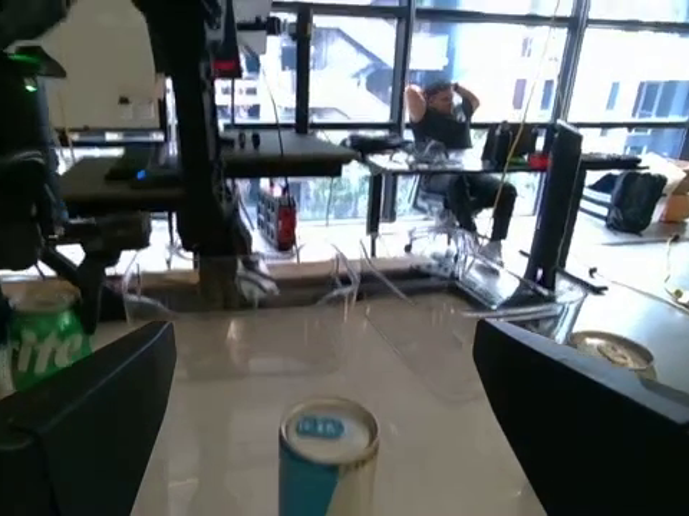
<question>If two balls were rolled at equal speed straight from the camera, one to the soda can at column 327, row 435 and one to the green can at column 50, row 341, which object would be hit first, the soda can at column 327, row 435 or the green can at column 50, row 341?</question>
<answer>the soda can</answer>
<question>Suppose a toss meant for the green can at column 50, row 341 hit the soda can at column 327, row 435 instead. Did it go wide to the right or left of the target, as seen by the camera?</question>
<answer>right</answer>
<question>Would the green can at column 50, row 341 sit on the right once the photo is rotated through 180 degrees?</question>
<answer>yes</answer>
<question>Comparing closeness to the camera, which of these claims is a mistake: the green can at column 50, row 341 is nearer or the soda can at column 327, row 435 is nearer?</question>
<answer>the green can is nearer</answer>
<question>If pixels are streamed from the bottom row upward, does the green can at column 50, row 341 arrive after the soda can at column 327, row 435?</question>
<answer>yes</answer>
